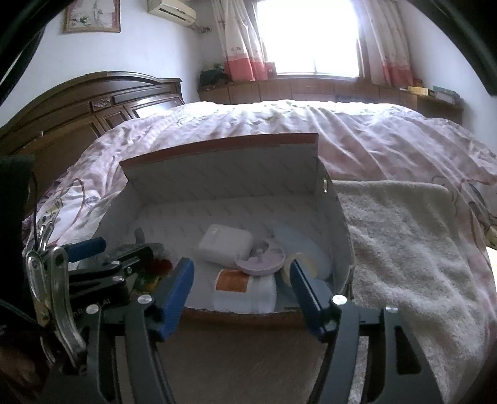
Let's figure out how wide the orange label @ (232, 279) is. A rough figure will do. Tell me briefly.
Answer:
The breadth of the orange label @ (232, 279) is about 2 centimeters.
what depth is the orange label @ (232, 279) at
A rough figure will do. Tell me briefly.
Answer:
The orange label @ (232, 279) appears at a camera distance of 14 centimeters.
